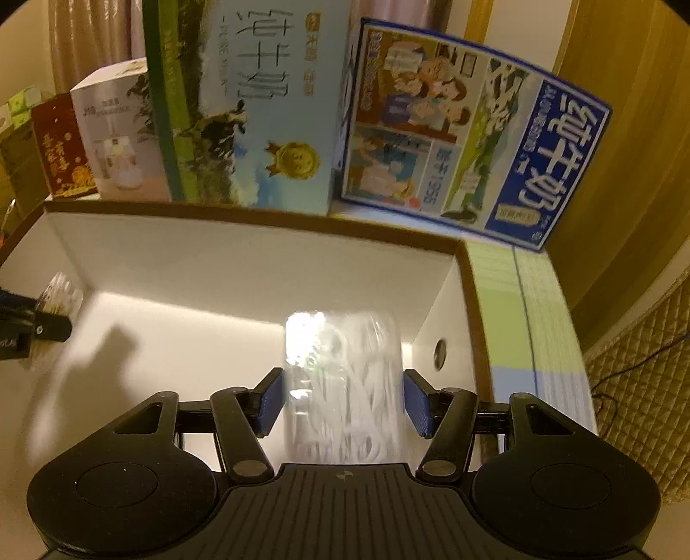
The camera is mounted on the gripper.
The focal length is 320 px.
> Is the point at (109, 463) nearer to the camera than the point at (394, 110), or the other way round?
The point at (109, 463).
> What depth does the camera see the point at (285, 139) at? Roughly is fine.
292mm.
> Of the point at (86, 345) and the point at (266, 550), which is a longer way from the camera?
The point at (86, 345).
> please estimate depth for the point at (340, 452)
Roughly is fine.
111mm.
